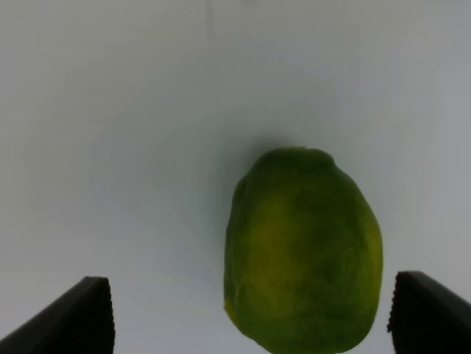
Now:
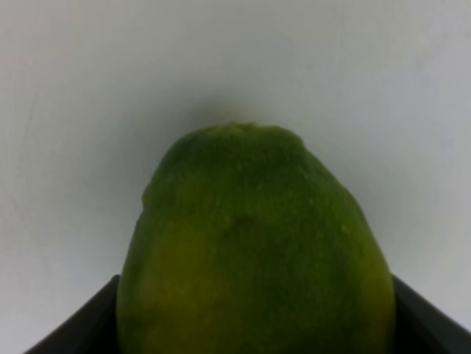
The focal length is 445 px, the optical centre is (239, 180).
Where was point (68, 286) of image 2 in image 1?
[167, 253]
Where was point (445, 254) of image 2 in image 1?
[414, 246]
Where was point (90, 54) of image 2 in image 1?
[207, 106]
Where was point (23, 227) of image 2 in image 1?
[147, 210]
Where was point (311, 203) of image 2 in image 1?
[339, 184]
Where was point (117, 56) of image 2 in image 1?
[222, 108]
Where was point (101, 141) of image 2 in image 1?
[205, 157]
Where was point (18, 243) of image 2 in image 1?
[141, 221]
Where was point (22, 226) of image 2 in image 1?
[146, 209]
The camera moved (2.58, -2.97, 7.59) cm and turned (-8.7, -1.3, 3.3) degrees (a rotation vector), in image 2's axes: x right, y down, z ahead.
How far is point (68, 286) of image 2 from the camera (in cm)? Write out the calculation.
Same point in image 1: (167, 253)
Lens distortion: small
Without the rotation = (167, 253) rotated by (8.7, 1.3, -3.3) degrees = (181, 188)
Parallax in x = 181 − 68 = 113 px
Pixels from centre = 181 − 239 = -58 px
Depth = (focal length × move right − pixels from centre × move ahead) ÷ parallax = (445 × 2.58 − (-58) × 7.59) ÷ 113 = (1148.1 − (-440.22)) ÷ 113 = 1588.32 ÷ 113 = 14.1 cm
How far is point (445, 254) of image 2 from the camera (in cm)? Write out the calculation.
Same point in image 1: (414, 246)
Lens distortion: small
Without the rotation = (414, 246) rotated by (8.7, 1.3, -3.3) degrees = (426, 168)
Parallax in y = 168 − 254 = -86 px
Pixels from centre = 168 − 180 = -12 px
Depth = (focal length × move down − pixels from centre × move ahead) ÷ parallax = (445 × (-2.97) − (-12) × 7.59) ÷ (-86) = (-1321.65 − (-91.08)) ÷ (-86) = -1230.57 ÷ (-86) = 14.3 cm
